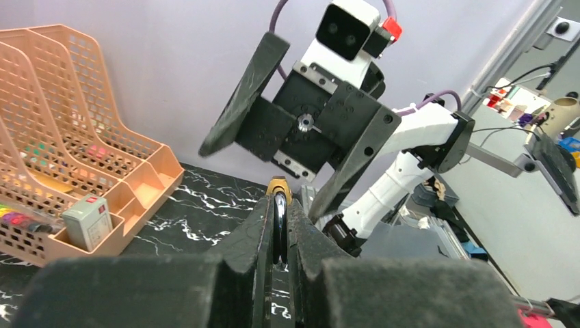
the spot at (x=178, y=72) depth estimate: 72.0 centimetres.
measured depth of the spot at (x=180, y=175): 72.8 centimetres.
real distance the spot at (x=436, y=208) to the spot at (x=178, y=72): 260.0 centimetres.
